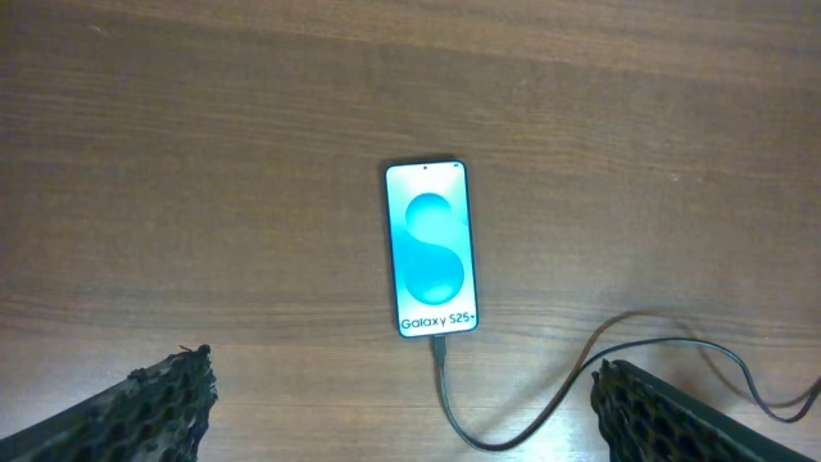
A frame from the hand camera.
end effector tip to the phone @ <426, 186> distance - 295 millimeters
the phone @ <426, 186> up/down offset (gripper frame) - down: 59 millimeters
